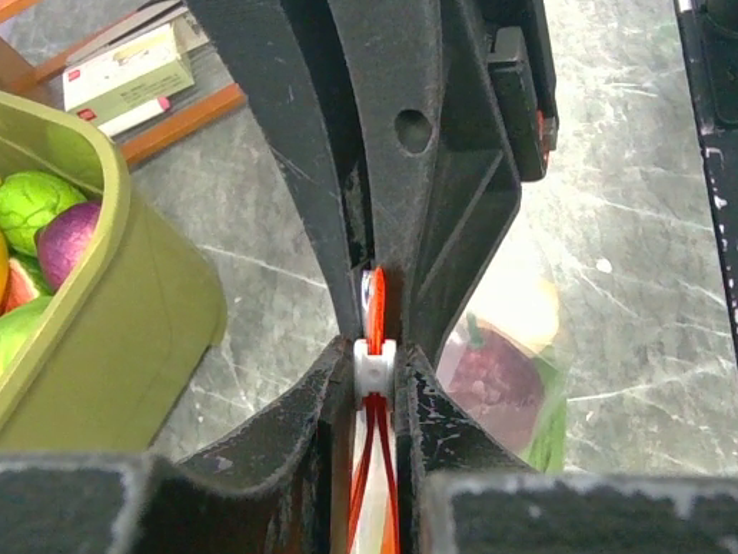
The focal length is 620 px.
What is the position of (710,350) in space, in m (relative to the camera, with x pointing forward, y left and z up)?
(0.369, -0.211, -0.045)

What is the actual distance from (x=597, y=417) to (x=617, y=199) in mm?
155

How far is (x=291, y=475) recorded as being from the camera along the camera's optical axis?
0.236 ft

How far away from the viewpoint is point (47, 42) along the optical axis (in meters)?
0.689

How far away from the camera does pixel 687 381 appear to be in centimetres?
36.5

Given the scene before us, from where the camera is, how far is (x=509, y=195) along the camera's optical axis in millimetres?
179

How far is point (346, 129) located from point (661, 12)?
452mm

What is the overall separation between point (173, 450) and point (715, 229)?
407 millimetres

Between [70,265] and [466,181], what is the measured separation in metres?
0.355

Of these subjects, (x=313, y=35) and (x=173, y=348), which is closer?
(x=313, y=35)

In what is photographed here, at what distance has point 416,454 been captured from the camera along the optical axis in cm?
8.1

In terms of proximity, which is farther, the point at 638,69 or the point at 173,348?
the point at 638,69

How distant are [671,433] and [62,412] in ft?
1.145

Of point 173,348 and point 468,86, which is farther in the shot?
point 173,348

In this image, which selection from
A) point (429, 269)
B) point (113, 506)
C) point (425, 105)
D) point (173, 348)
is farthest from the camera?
point (173, 348)

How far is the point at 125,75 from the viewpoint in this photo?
55.3cm

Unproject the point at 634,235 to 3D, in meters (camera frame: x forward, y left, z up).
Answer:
(0.413, -0.182, 0.028)

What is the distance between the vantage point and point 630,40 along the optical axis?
1.571 feet

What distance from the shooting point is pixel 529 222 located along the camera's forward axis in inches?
17.30

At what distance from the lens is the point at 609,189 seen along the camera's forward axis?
1.416 ft

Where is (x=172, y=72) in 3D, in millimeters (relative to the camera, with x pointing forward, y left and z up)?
(555, 173, 181)

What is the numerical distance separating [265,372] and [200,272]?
0.085 metres

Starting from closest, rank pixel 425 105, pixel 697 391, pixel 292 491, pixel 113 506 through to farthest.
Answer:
pixel 113 506 < pixel 292 491 < pixel 425 105 < pixel 697 391
